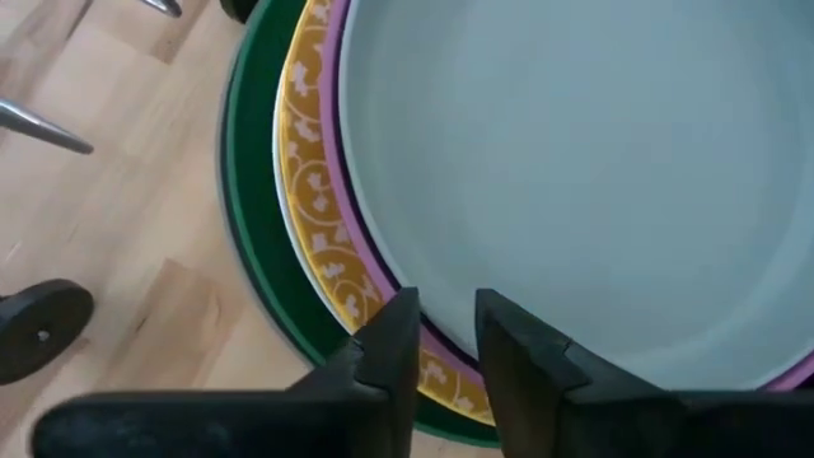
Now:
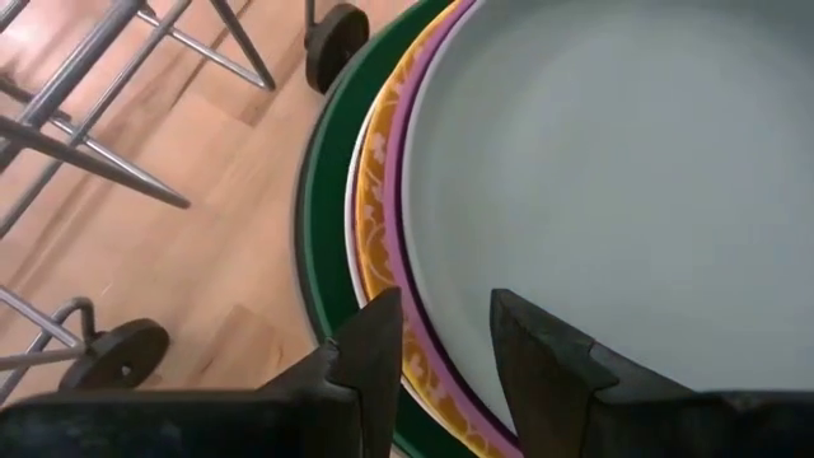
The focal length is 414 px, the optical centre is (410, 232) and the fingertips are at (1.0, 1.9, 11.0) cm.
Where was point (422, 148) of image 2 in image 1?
[357, 80]
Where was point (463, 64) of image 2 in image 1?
out of view
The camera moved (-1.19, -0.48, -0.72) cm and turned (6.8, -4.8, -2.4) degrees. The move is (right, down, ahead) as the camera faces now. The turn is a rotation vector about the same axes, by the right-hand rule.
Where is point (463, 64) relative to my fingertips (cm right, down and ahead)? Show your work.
Same point in image 1: out of view, so can't triangulate
Depth by eye: about 13.6 cm
Right of the camera = (x - centre x) * depth / focal length = (463 - 410) * 13.6 / 414 = 1.7 cm
Down from the camera = (y - centre y) * depth / focal length = (64 - 232) * 13.6 / 414 = -5.5 cm
From the fingertips = (right, down, depth) - fingertips = (1.7, -5.5, 13.6) - (1.0, 1.9, 11.0) = (0.7, -7.4, 2.6) cm
Is that point where the fingertips would close? no
